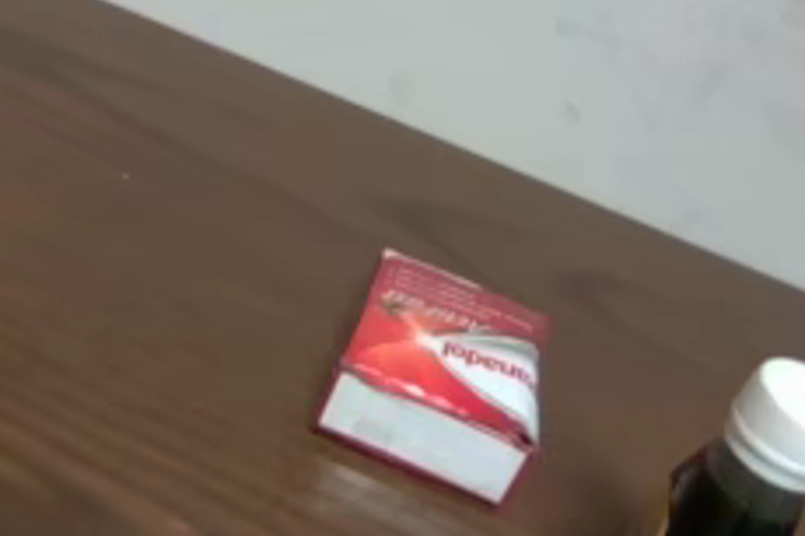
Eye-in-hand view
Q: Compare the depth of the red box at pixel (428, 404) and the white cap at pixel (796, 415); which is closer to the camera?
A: the white cap
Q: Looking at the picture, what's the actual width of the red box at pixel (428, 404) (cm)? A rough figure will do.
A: 7 centimeters
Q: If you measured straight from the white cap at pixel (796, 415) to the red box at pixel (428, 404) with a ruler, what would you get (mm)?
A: 122 millimeters
